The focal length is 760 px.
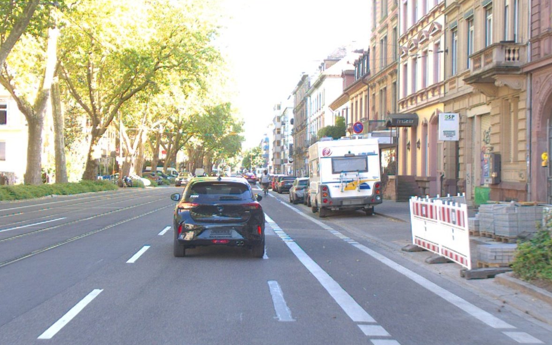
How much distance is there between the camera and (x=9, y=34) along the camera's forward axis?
136ft

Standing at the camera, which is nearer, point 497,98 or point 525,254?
point 525,254

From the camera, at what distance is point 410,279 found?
466 inches

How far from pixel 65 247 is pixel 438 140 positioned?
85.4 ft

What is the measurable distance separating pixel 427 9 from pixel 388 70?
1001cm

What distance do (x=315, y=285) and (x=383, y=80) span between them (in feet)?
137

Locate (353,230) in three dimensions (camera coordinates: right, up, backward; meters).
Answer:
(2.32, -1.63, -22.74)

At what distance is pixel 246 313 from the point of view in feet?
27.7

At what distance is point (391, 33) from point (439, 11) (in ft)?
40.4

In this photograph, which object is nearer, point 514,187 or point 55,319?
point 55,319

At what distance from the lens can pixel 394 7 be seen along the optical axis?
48.0 m

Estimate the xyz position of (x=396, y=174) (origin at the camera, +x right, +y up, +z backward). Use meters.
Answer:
(6.47, -0.09, -41.26)

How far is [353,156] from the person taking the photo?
92.6 ft

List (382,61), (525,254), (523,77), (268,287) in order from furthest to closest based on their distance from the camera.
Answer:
(382,61), (523,77), (525,254), (268,287)

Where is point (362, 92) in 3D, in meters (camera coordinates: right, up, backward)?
(6.78, 6.00, -59.86)

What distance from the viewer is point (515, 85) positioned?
24695 millimetres

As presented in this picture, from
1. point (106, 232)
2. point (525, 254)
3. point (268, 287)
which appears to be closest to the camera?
point (268, 287)

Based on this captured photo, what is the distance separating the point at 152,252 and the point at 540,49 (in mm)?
14918

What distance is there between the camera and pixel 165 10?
204 feet

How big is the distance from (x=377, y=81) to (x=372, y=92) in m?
3.17

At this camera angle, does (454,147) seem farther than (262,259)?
Yes

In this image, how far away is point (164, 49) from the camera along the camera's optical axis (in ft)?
191

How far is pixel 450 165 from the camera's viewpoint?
114ft
